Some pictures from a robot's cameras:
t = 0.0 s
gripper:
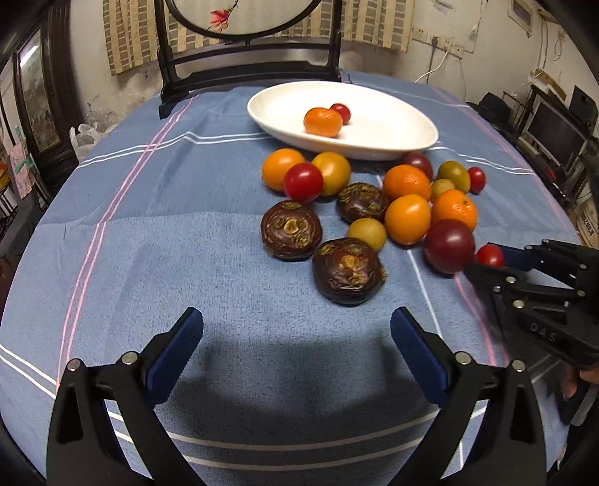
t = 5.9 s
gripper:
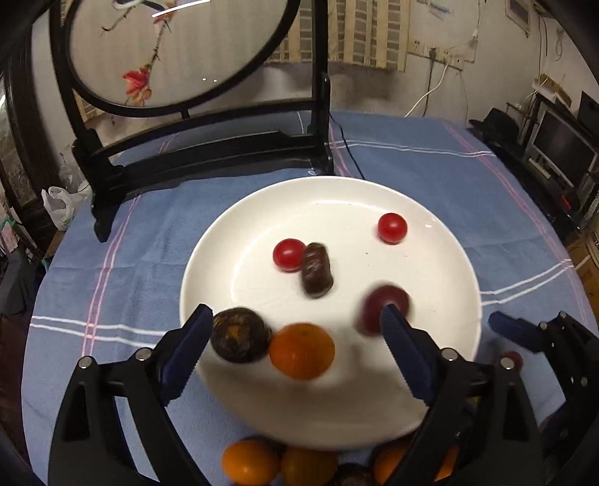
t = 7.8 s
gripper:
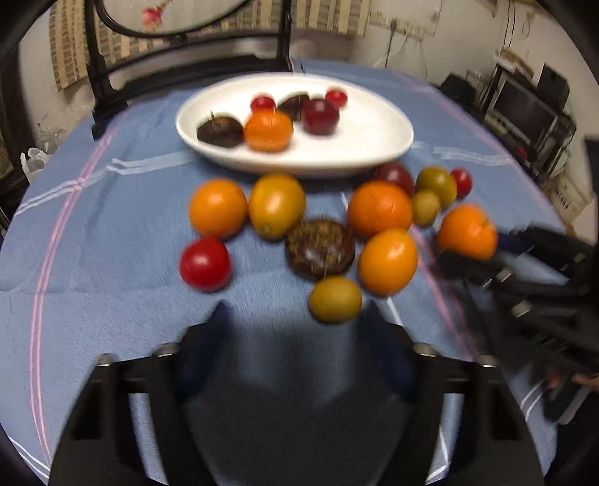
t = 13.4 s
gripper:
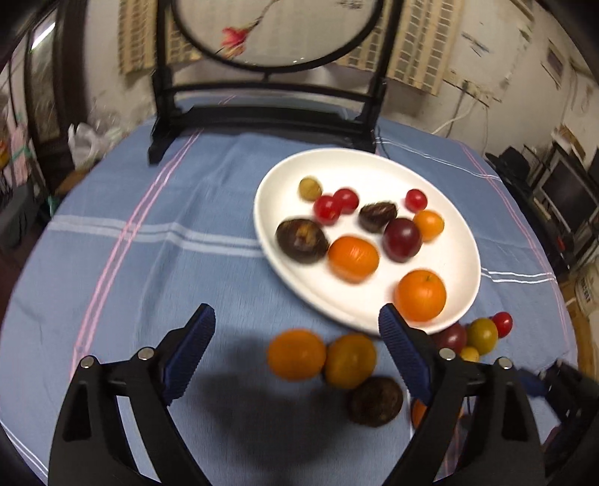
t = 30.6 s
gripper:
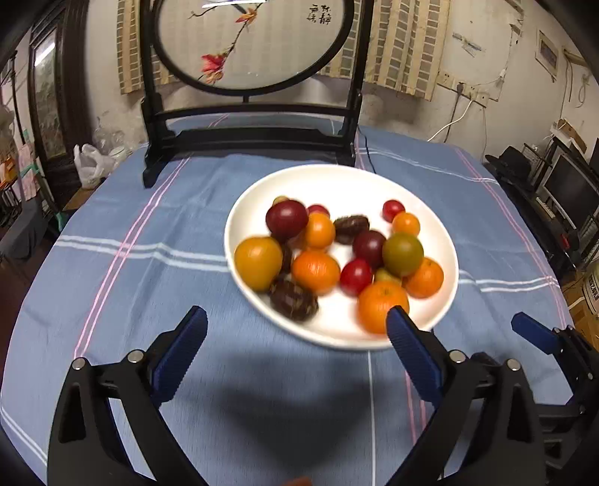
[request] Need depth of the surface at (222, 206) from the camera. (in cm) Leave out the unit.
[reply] 29.3
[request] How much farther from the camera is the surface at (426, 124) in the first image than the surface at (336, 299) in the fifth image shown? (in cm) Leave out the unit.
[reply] 5.1
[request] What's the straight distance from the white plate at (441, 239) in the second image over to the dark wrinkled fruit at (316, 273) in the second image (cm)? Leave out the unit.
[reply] 13.9
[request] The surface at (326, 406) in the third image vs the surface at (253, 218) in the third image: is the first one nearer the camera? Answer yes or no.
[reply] Yes
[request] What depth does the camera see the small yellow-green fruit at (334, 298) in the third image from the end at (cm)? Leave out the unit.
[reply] 11.2
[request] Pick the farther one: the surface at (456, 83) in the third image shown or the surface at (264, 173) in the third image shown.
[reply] surface at (456, 83) in the third image shown
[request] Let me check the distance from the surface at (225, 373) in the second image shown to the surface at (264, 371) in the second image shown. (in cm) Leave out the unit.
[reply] 2.9
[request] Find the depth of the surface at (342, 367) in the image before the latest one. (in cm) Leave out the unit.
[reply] 13.2
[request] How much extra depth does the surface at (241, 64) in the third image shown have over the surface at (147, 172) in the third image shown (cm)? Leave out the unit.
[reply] 11.5
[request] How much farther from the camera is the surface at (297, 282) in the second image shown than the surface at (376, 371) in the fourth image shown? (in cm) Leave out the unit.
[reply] 4.8
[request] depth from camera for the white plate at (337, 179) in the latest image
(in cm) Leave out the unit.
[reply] 31.5
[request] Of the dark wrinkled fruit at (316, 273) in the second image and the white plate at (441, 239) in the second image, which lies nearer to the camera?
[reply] dark wrinkled fruit
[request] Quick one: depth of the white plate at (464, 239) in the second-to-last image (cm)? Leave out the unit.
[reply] 22.8
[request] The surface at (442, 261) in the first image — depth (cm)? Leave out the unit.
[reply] 13.7
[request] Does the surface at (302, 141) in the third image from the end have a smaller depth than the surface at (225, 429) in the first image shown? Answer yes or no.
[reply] No
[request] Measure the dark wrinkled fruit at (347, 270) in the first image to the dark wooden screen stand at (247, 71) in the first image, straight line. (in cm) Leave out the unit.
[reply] 44.8
